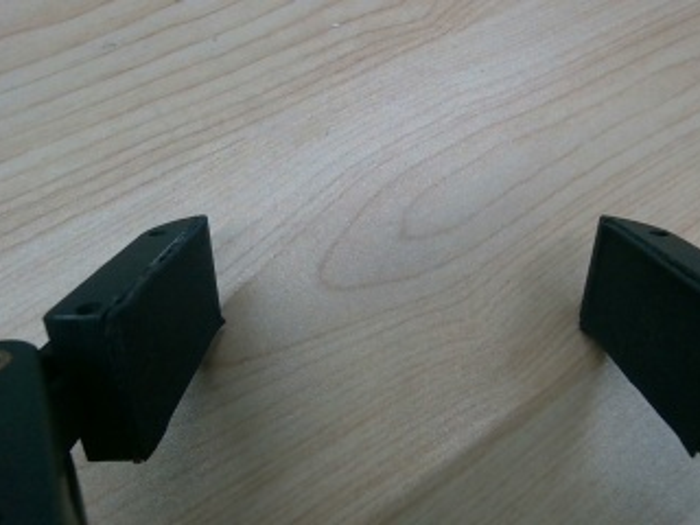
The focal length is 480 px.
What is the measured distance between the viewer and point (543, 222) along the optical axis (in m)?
0.109

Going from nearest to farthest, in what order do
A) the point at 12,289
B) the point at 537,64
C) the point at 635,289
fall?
the point at 635,289, the point at 12,289, the point at 537,64

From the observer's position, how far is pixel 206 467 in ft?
0.301

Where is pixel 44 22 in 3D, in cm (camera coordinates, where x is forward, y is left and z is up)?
(13.9, 8.8, 6.9)

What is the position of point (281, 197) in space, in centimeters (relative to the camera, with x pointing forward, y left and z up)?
(11.4, 1.6, 1.5)

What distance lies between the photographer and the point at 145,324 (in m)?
0.067

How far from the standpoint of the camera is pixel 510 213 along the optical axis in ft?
0.362

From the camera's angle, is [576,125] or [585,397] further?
[576,125]

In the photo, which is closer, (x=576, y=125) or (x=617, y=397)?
(x=617, y=397)

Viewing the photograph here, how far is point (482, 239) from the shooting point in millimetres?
108

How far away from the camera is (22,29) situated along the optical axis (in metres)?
0.139

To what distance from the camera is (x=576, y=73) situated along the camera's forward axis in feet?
0.418

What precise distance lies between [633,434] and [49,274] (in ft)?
0.422

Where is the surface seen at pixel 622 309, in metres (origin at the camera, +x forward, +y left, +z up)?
(0.080, -0.047, -0.008)

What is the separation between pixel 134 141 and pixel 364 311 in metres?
0.074

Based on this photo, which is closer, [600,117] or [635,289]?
[635,289]

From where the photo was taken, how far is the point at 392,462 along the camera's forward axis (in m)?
0.091

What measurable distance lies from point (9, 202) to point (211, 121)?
2.02 inches

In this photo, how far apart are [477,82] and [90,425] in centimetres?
11.7

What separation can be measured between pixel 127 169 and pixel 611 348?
0.377 feet

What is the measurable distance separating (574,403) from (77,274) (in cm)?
11.0

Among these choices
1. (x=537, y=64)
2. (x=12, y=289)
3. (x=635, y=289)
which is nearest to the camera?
(x=635, y=289)

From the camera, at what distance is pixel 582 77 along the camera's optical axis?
0.127m
